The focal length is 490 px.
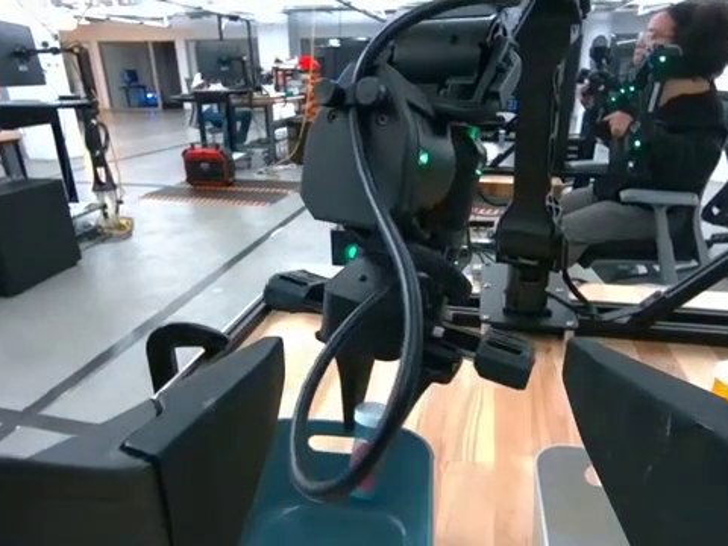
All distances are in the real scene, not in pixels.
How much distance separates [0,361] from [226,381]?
276.1cm

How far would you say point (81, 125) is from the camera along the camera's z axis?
13.511 feet

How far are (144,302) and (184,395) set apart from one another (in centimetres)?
300.8

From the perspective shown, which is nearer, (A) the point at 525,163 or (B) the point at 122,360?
(A) the point at 525,163

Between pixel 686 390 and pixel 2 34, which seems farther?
pixel 2 34

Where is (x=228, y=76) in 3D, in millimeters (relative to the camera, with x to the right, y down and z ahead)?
(-1399, -2032, 5161)

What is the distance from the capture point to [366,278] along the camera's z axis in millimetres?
287

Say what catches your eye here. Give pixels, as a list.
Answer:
- person (660, 131)

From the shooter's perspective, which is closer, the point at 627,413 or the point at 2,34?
the point at 627,413

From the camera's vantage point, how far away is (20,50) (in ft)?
11.395

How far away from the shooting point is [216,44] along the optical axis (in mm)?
5065

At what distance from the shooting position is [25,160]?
11.874 ft

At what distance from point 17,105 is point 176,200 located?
5.384 ft

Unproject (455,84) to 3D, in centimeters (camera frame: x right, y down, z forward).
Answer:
(5.0, -10.2, 26.3)

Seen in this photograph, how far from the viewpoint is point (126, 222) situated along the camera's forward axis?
13.122 feet

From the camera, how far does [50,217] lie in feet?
10.252

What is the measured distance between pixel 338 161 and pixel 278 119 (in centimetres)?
576.2

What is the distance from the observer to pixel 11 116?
3.441 meters
